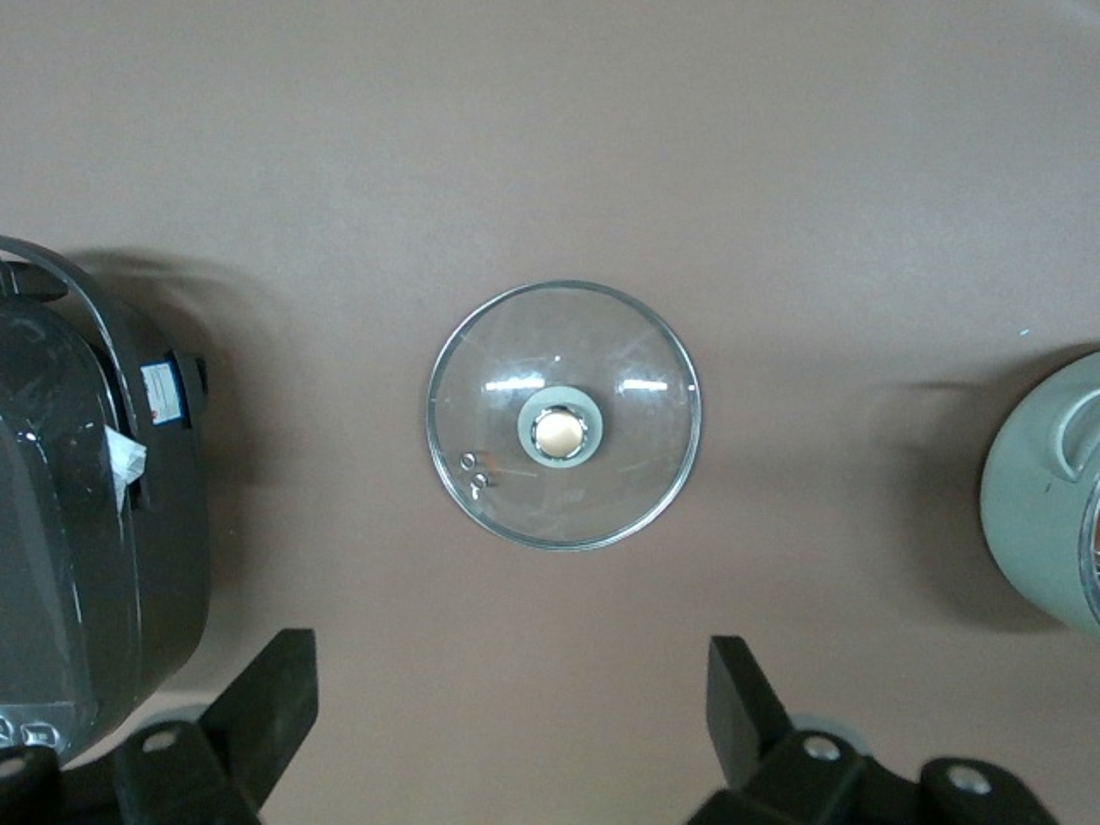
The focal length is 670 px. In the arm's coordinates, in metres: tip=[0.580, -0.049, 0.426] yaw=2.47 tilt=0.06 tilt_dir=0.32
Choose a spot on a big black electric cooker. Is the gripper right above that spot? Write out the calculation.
Big black electric cooker: at (86, 499)
Spot straight below the gripper: (558, 433)
Gap right in the picture ~ -0.313 m
Gap up in the picture ~ -0.024 m
Picture right, in the arm's axes = (cos(yaw), sin(yaw)) = (cos(2.47), sin(2.47)) = (-0.783, 0.622)
Picture up, in the arm's axes = (-sin(yaw), cos(yaw)) = (-0.622, -0.783)
Move = gap right * picture right + gap up * picture up = -0.313 * (-0.783, 0.622) + (-0.024) * (-0.622, -0.783) = (0.260, -0.176) m
New position = tip + move = (0.580, -0.049) + (0.260, -0.176) = (0.840, -0.225) m
Distance to move = sqrt(0.260**2 + (-0.176)**2) = 0.314 m
Lined up (within 0.02 m)? 0.314 >= 0.02, so no
